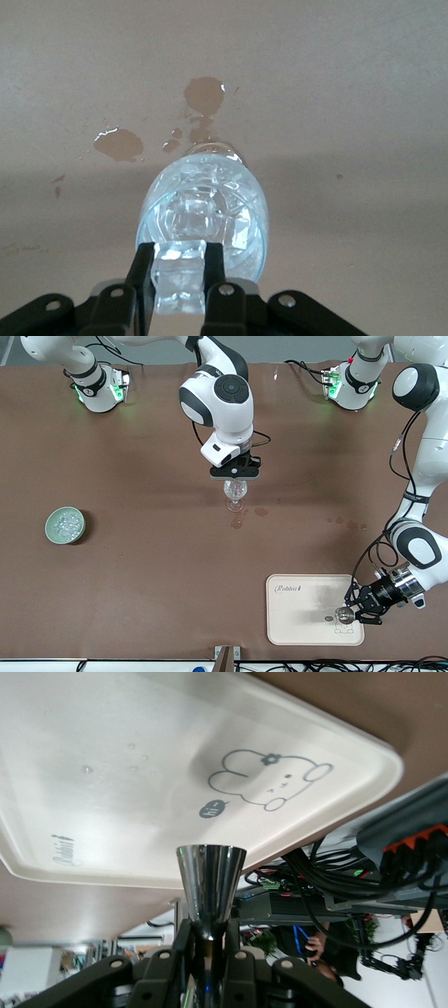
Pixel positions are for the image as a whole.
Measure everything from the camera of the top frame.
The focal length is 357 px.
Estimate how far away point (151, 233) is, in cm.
18.4
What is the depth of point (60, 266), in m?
0.38
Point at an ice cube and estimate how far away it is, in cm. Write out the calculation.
Location: (180, 286)
Endpoints: (178, 241), (178, 312)
Size in the image = 312 − 241 = 71 px
Actual size ≈ 2.7 cm
Distance from the camera = focal length × actual size ÷ size in the image = 357 × 2.7 ÷ 71 = 13.6 cm
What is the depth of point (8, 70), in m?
0.37
